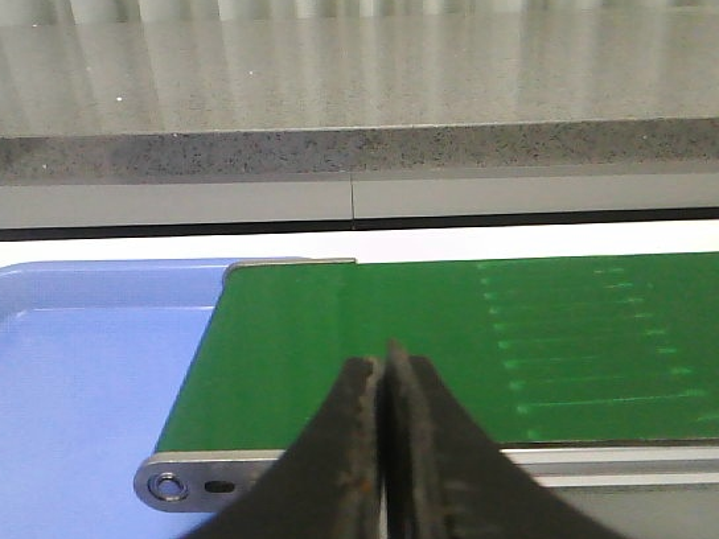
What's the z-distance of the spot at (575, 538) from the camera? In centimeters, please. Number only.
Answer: 6.4
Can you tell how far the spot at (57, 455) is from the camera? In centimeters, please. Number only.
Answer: 35.8
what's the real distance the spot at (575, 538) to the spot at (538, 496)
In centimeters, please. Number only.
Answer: 0.9
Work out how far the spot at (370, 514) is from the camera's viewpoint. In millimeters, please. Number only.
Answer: 76
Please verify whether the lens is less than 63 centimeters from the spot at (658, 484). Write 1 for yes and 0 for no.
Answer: 1
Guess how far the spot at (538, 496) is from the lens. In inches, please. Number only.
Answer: 2.9
